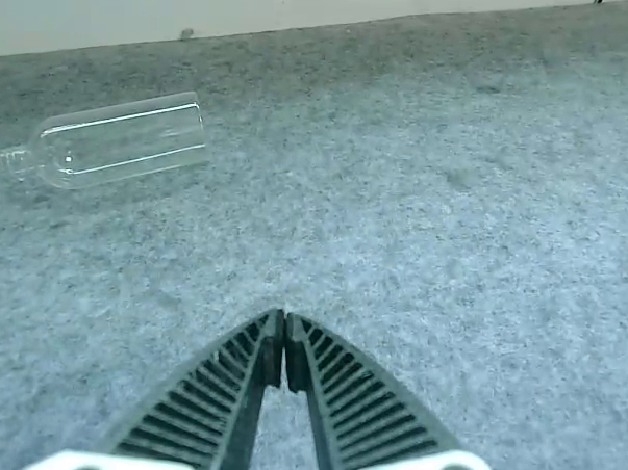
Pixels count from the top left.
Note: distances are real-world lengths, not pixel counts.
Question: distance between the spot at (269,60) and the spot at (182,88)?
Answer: I get 7.3 centimeters.

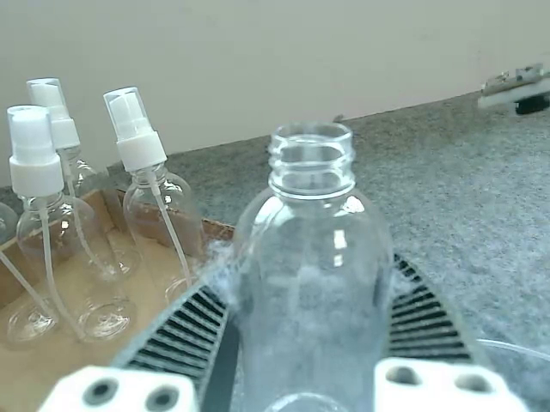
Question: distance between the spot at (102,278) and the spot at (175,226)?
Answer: I get 9.7 centimeters.

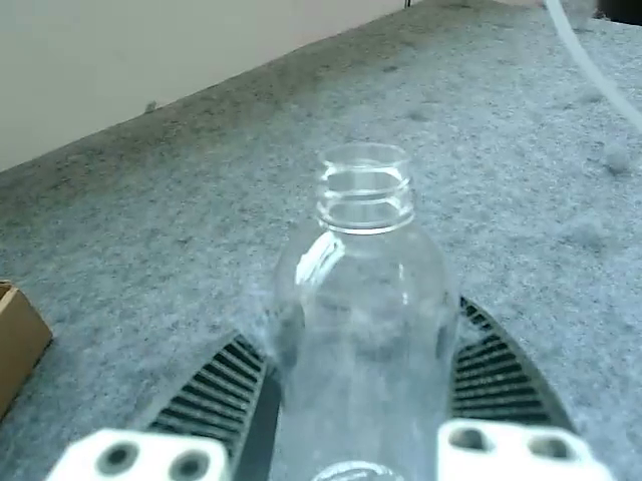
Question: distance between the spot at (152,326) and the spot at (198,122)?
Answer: I get 24.3 centimeters.

